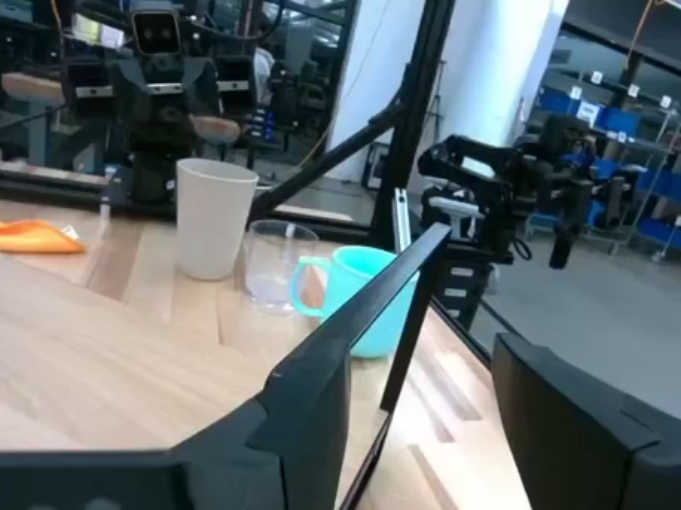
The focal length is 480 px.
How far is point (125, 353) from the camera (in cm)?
31.6
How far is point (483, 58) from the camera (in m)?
3.657
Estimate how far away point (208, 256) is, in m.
0.538
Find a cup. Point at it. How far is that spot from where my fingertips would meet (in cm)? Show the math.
Where the fingertips would meet: pixel (419, 357), depth ≈ 11.0 cm
Cup: pixel (216, 185), depth ≈ 49.7 cm
Forward = object depth − fingertip depth = 49.7 − 11.0 = 38.7 cm
Right of the fingertips ≈ -17.4 cm
Down from the fingertips ≈ -11.0 cm
Distance = √(forward² + right² + down²) = √(38.7² + (-17.4)² + (-11.0)²) = 43.8 cm
